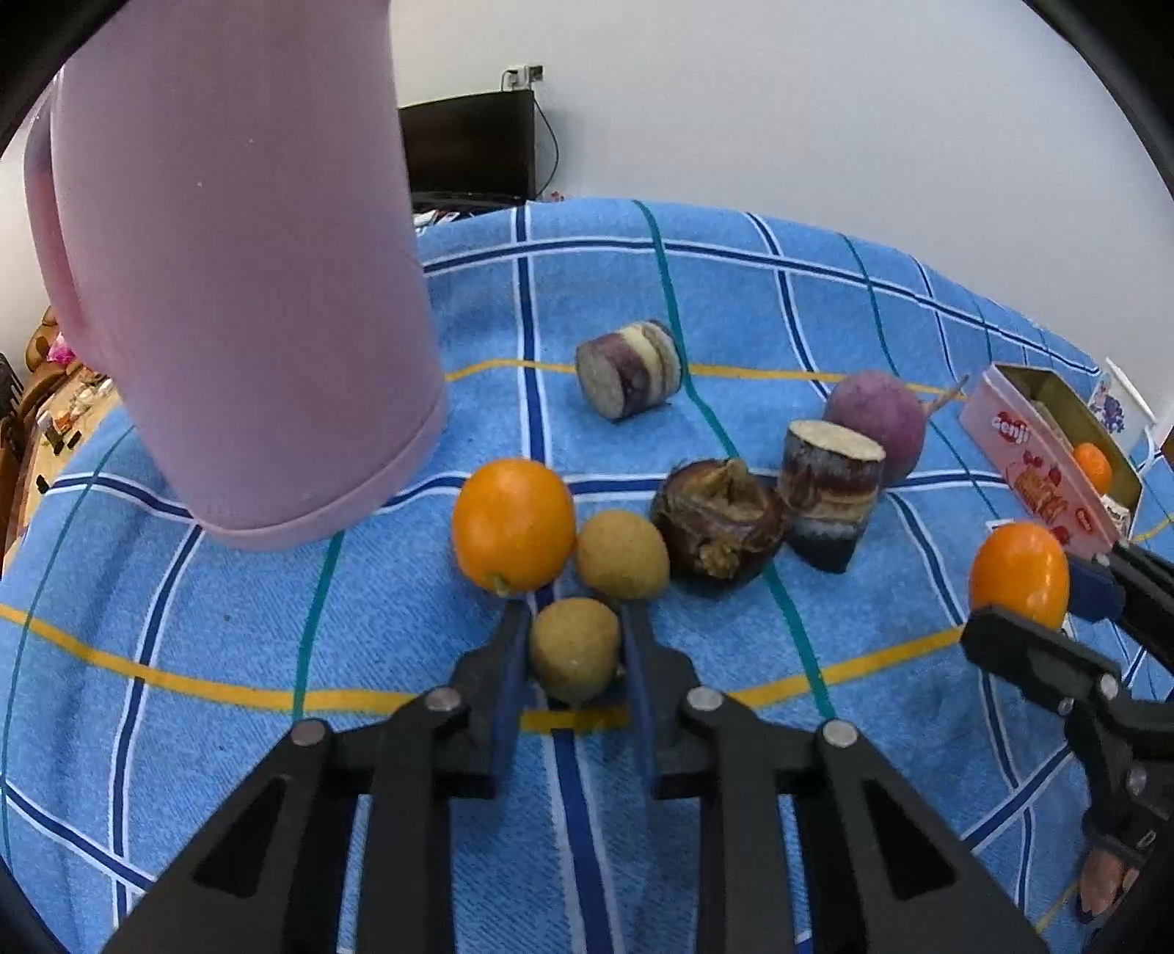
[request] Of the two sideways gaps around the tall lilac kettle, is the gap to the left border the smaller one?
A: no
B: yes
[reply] B
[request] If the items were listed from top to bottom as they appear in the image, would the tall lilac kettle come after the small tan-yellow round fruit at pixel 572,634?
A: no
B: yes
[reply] A
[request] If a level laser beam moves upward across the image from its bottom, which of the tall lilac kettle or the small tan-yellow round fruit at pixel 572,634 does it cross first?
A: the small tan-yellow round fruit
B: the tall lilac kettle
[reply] A
